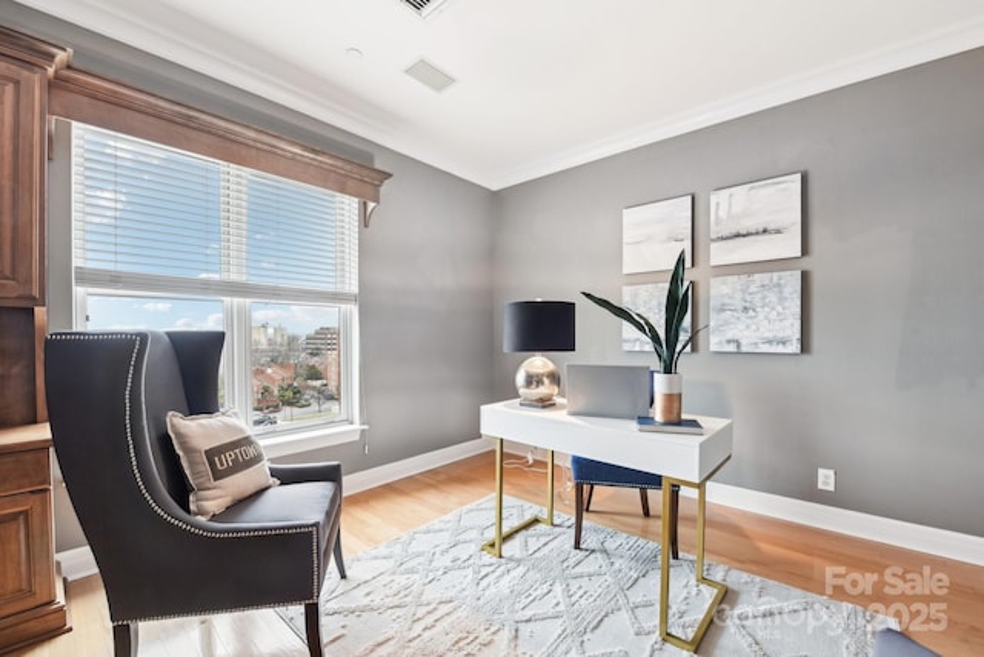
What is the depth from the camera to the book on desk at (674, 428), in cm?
156.3
